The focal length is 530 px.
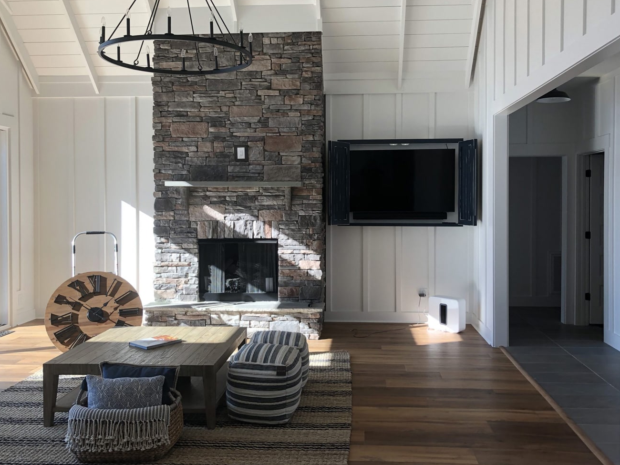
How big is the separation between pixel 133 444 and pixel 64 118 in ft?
15.5

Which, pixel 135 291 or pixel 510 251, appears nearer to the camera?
pixel 135 291

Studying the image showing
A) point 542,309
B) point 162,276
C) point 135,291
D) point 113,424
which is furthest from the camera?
point 542,309

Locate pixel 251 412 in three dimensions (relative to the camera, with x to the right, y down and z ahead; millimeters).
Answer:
(-361, 1119, 3324)

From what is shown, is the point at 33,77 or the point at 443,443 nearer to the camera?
the point at 443,443

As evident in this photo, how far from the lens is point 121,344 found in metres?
3.74

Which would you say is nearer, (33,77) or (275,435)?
(275,435)

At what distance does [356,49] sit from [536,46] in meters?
2.40

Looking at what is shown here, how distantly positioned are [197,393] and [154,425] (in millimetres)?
691

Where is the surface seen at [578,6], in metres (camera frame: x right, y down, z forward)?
(1.61, -1.36, 3.13)

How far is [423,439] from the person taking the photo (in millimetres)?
3102

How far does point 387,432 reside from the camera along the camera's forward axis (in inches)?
126

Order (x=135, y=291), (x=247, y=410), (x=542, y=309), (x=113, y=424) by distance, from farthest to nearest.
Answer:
1. (x=542, y=309)
2. (x=135, y=291)
3. (x=247, y=410)
4. (x=113, y=424)

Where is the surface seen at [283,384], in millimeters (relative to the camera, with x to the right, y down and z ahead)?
(-162, 940, 3299)

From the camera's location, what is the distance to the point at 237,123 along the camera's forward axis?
5.64 metres

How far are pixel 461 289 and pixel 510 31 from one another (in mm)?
2871

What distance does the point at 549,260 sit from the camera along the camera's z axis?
7.16 meters

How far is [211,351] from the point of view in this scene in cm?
352

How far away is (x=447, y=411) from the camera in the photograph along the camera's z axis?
11.5 ft

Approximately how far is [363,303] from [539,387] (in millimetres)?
2531

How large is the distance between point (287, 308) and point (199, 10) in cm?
325

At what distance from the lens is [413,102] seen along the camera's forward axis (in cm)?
605

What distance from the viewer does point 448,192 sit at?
232 inches
